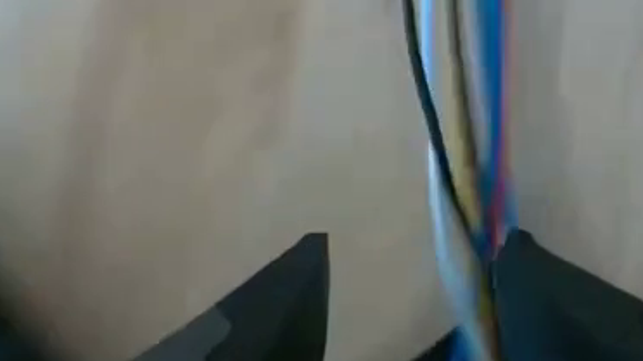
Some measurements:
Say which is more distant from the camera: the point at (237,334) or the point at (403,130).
the point at (403,130)
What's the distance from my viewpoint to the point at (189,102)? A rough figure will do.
roughly 5 inches
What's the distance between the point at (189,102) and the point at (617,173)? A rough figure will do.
roughly 4 inches
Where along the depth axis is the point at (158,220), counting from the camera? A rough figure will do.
roughly 5 inches
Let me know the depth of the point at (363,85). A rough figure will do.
roughly 5 inches
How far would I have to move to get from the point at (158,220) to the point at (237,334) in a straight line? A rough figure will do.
roughly 3 inches
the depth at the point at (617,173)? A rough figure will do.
roughly 5 inches
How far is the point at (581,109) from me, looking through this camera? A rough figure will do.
roughly 5 inches
